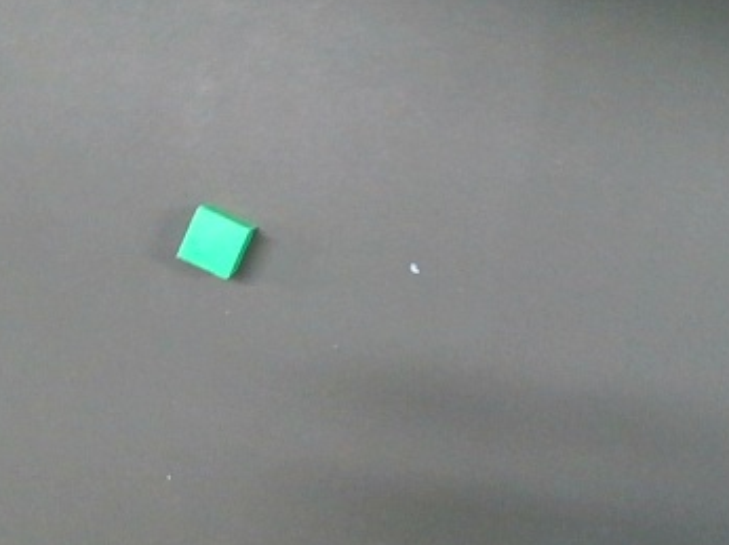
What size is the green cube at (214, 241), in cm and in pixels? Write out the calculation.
Actual span ≈ 4.2 cm
Edge pixels: (185, 228), (245, 255)
Span in the image = √((245 - 185)² + (255 - 228)²) = 66 px
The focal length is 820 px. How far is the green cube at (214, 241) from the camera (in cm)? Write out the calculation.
Depth = focal length × actual span / span in the image = 820 × 4.2 / 66 = 52.2 cm
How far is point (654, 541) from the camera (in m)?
0.57
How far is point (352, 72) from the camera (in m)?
0.52
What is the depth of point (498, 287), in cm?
54.2
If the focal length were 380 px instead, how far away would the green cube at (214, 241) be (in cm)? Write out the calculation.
Depth = focal length × actual span / span in the image = 380 × 4.2 / 66 = 24.2 cm
